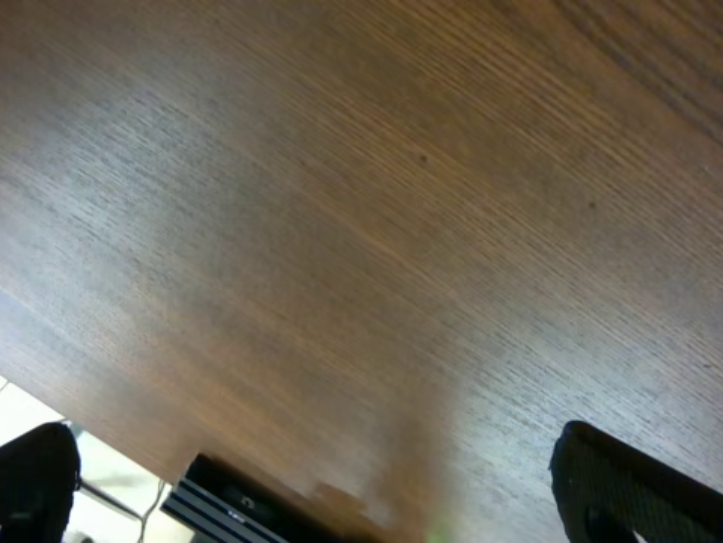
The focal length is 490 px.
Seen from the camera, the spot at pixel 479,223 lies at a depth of 8.2 in.
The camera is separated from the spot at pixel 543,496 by 10.9 in.
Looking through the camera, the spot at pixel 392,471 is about 11.7 in away.
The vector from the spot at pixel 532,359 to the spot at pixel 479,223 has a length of 2.9 in.
